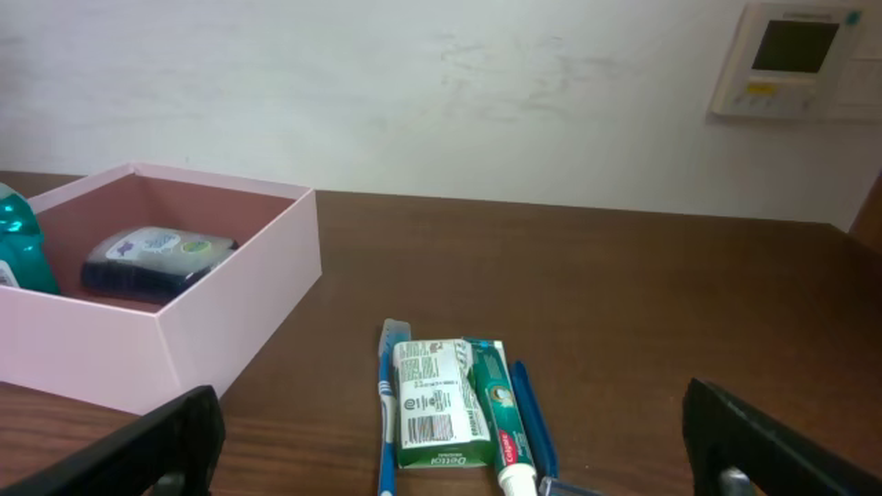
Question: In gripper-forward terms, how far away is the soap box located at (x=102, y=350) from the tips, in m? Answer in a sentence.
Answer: The approach-axis offset between the TCP and the soap box is 0.136 m.

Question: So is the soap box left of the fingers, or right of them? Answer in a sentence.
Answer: Aligning the TCP with the soap box requires a shift to the left.

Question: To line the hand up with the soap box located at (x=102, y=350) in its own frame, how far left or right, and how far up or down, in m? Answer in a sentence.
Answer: The in-plane displacement from the gripper axis to the soap box located at (x=102, y=350) amounts to 0.196 m left and 0.092 m down.

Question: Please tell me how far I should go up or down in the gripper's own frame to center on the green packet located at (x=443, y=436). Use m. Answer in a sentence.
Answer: The vertical component of the green packet located at (x=443, y=436)'s offset from the gripper axis, in the wrist image, is 0.132 m down.

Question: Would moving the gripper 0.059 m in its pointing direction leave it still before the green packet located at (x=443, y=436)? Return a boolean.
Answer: true

